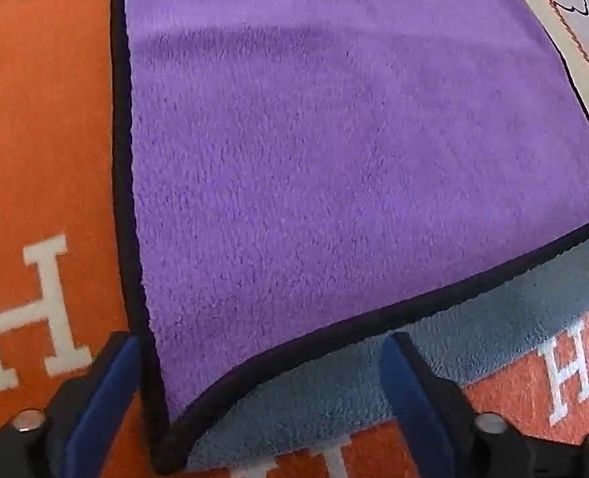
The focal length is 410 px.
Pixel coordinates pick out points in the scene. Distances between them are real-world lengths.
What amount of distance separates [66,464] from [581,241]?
226 mm

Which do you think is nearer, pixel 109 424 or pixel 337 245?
pixel 109 424

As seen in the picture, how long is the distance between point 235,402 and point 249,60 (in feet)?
0.423

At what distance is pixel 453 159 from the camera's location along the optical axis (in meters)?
0.175

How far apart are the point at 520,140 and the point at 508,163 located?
0.074 ft

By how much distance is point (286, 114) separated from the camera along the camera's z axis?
15.5cm

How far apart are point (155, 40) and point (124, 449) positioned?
0.510 ft

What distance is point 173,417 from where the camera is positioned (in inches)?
4.69

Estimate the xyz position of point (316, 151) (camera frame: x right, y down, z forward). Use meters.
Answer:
(0.009, -0.033, 0.155)

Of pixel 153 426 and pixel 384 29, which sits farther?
pixel 384 29

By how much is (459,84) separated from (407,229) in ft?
0.302

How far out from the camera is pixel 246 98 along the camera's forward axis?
0.500 feet

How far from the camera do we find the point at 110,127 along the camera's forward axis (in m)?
0.140

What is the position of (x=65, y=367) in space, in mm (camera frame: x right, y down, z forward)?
(-74, 43, 116)

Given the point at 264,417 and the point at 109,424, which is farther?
the point at 264,417

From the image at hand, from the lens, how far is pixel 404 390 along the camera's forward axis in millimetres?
98

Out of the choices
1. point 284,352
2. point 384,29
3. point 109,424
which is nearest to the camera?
point 109,424

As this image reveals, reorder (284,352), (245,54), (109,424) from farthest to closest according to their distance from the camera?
(245,54), (284,352), (109,424)

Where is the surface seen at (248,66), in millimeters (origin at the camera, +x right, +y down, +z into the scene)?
(-18, -70, 157)

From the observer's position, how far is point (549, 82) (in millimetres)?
222

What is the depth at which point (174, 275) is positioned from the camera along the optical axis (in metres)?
0.128

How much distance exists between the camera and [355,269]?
0.480 ft
